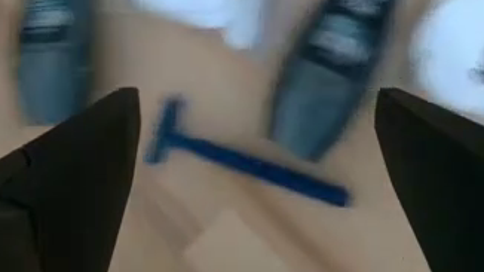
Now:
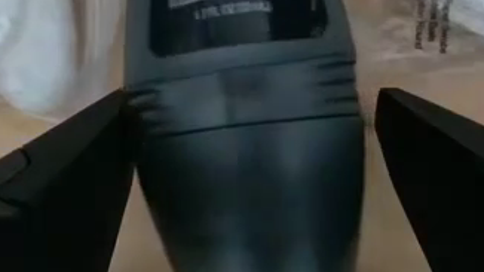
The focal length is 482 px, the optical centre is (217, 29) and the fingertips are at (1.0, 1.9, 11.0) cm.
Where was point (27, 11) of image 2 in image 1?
[247, 8]
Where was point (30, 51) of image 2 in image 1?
[242, 25]
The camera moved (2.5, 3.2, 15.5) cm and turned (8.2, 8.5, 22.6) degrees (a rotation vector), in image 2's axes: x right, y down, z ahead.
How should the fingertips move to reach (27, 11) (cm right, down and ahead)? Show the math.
Match in image 1: (247, 8)
Lens distortion: small
Corrected for the turn = (247, 8) rotated by (-8.2, -8.5, -22.6) degrees = (180, 80)
Disparity in x = 180 - 27 = 153 px
Pixels from centre = 180 - 217 = -37 px
Depth = (focal length * move right - pixels from centre * move ahead) / disparity = (482 * 2.5 - (-37) * 15.5) / 153 = (1205 - (-573.5)) / 153 = 1778.5 / 153 = 11.6 cm
Right of the camera = (x - centre x) * depth / focal length = (27 - 217) * 11.6 / 482 = -4.6 cm
Down from the camera = (y - centre y) * depth / focal length = (11 - 29) * 11.6 / 482 = -0.4 cm
From the fingertips = (right, down, depth) - fingertips = (-4.6, -0.4, 11.6) - (1.0, 1.9, 11.0) = (-5.6, -2.3, 0.6) cm
If I closed now, would that point be between the fingertips? no
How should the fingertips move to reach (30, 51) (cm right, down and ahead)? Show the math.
Match in image 1: (242, 25)
Lens distortion: small
Corrected for the turn = (242, 25) rotated by (-8.2, -8.5, -22.6) degrees = (182, 97)
Disparity in x = 182 - 30 = 152 px
Pixels from centre = 182 - 217 = -35 px
Depth = (focal length * move right - pixels from centre * move ahead) / disparity = (482 * 2.5 - (-35) * 15.5) / 152 = (1205 - (-542.5)) / 152 = 1747.5 / 152 = 11.5 cm
Right of the camera = (x - centre x) * depth / focal length = (30 - 217) * 11.5 / 482 = -4.5 cm
Down from the camera = (y - centre y) * depth / focal length = (51 - 29) * 11.5 / 482 = 0.5 cm
From the fingertips = (right, down, depth) - fingertips = (-4.5, 0.5, 11.5) - (1.0, 1.9, 11.0) = (-5.5, -1.4, 0.5) cm
If I closed now, would that point be between the fingertips? no
